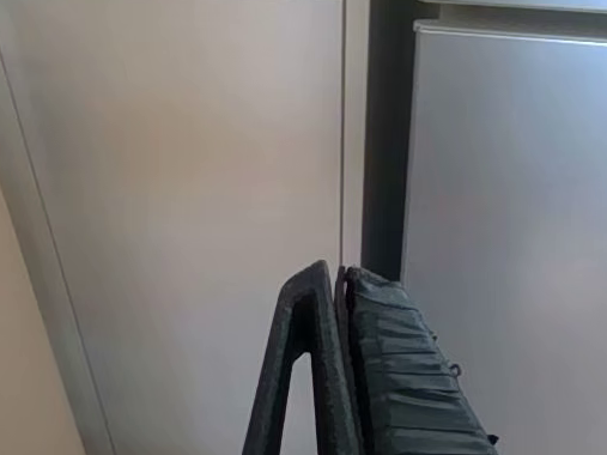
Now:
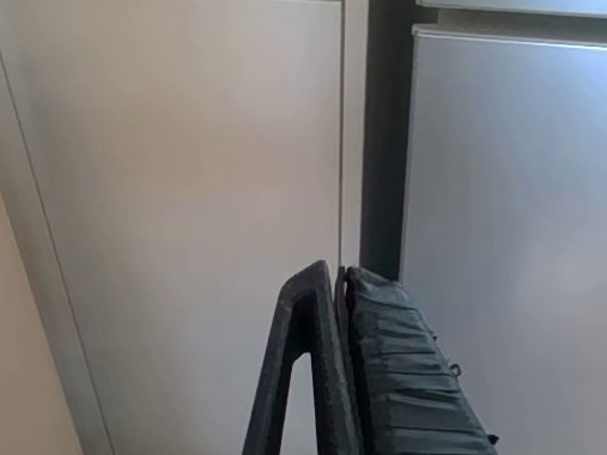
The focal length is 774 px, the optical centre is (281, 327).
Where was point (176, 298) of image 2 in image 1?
[177, 296]
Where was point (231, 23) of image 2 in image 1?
[232, 19]
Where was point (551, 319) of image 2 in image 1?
[553, 316]
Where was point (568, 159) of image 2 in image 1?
[570, 156]
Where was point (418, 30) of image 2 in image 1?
[420, 26]
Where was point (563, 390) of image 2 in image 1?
[565, 388]
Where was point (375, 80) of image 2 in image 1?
[376, 77]
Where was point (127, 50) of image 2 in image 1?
[127, 47]
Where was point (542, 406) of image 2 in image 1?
[545, 404]
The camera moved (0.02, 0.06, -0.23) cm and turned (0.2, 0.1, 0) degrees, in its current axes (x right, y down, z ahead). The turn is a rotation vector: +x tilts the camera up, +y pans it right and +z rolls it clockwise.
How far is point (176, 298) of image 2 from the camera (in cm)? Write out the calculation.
Same point in image 1: (177, 296)
Lens distortion: small
With the camera's turn undone = (177, 296) rotated by (-0.2, -0.1, 0) degrees = (176, 299)
Disparity in y = 299 - 298 = 1 px, too small to triangulate
Depth ≈ 80.4 cm
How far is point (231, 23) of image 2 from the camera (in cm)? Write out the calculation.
Same point in image 1: (232, 19)
Lens distortion: small
With the camera's turn undone = (232, 19) rotated by (-0.2, -0.1, 0) degrees = (231, 22)
Disparity in y = 22 - 23 = -1 px, too small to triangulate
Depth ≈ 58.4 cm
